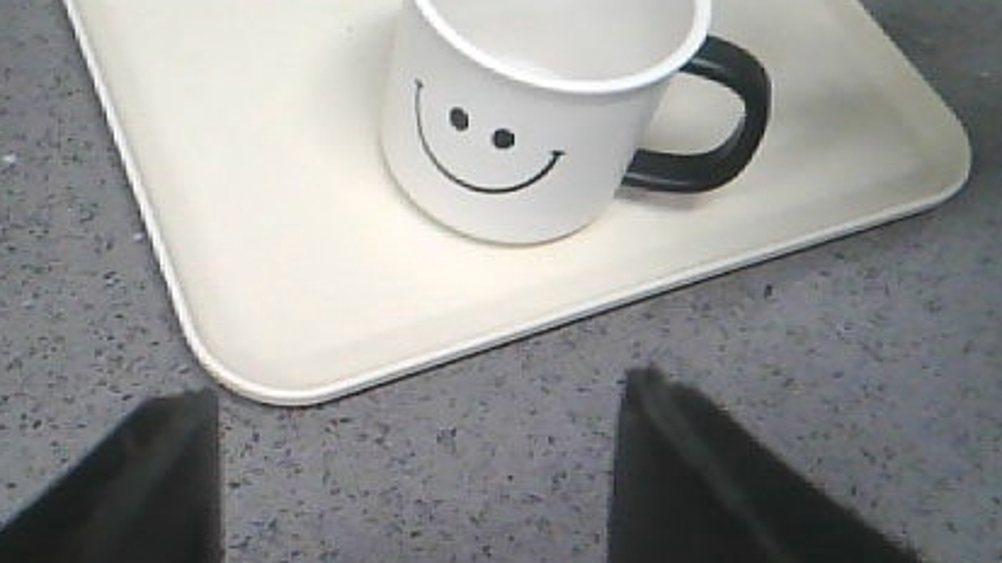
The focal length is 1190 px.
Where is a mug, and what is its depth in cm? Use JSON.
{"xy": [554, 10], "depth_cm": 42.0}
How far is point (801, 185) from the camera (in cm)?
44.0
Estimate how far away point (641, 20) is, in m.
0.400
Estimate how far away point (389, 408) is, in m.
0.361
